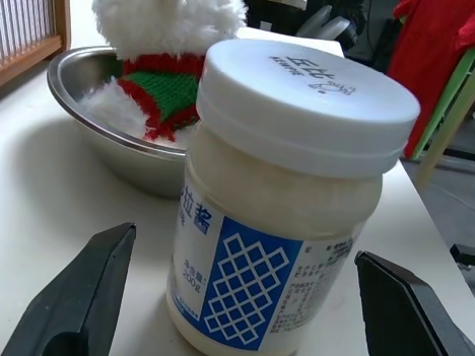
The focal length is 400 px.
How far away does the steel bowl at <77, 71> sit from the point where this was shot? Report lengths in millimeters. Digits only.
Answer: 253
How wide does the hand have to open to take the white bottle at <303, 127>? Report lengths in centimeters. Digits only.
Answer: 5.5
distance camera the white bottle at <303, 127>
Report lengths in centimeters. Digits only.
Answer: 9.2
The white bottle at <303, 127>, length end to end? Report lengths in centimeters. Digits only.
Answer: 11.0
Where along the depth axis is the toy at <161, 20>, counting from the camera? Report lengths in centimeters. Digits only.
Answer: 21.8
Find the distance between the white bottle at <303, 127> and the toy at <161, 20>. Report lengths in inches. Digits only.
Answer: 6.4
